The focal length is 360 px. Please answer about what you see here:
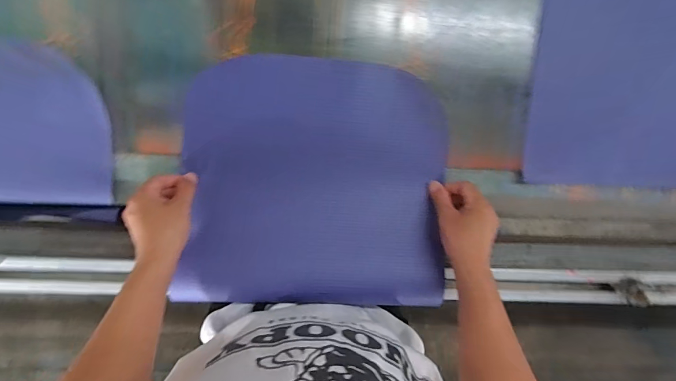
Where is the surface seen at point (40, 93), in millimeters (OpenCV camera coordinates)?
(-410, -134, 501)

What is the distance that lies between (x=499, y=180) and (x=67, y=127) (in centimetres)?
64.4

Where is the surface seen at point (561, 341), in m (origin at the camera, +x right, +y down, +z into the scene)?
(0.965, 0.651, 1.569)

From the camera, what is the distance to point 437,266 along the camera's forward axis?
52.8 cm

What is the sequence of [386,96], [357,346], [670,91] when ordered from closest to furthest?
[357,346]
[386,96]
[670,91]

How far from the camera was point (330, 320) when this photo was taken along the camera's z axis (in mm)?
419

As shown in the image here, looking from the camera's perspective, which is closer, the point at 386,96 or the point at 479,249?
the point at 479,249

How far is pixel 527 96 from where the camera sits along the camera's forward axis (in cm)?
54.3

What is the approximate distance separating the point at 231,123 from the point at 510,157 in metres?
0.422

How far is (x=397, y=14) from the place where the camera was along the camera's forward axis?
19.92 inches

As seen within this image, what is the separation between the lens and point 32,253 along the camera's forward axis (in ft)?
1.775

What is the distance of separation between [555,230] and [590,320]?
39.5 cm

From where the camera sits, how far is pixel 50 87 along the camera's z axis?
1.639 feet

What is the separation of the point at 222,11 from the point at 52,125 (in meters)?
0.291

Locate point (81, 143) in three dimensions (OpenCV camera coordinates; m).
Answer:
(-0.366, -0.067, 0.518)

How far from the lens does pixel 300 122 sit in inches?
21.35

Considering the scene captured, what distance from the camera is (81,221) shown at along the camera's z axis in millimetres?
570

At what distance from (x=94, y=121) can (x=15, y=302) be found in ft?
4.701

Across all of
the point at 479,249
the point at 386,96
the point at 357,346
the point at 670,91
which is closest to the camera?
the point at 357,346

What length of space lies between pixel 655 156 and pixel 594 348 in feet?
3.833

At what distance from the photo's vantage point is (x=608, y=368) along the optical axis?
149.0 cm

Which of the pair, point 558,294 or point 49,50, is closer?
point 49,50
